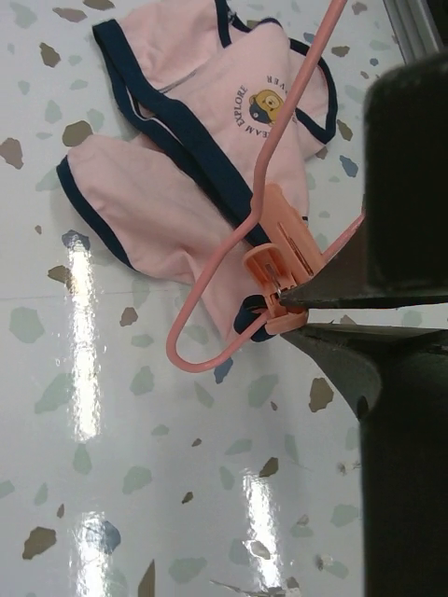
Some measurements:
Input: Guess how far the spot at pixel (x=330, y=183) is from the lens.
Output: Looks like 25.3 centimetres.
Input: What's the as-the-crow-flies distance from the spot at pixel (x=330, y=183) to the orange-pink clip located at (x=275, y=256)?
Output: roughly 12.5 centimetres
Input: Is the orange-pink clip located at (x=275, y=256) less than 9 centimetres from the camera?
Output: No
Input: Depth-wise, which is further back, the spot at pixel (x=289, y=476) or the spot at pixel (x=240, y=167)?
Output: The farther one is the spot at pixel (x=240, y=167).
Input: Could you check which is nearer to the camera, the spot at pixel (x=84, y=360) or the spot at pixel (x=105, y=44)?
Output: The spot at pixel (x=84, y=360), I think.
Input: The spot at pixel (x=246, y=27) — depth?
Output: Looks like 27.7 centimetres.
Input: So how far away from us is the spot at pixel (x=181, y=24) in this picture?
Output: 26.2 centimetres or so.
